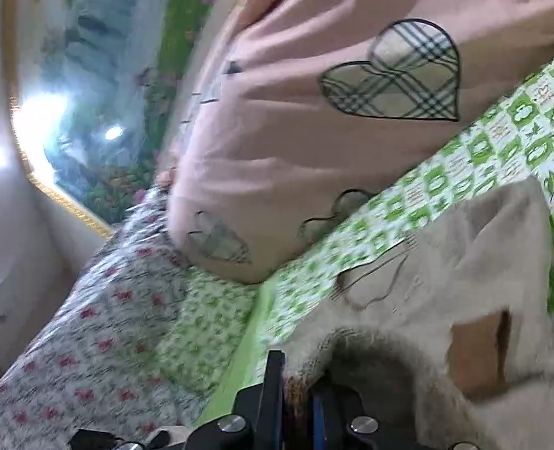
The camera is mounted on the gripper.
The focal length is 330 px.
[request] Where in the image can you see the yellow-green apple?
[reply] Not visible
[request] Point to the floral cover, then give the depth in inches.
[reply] (81, 350), 27.5 in
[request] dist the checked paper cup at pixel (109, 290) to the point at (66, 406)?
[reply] Not found
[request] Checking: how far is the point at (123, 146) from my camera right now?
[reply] 43.7 in
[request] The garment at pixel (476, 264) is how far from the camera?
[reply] 10.8 in
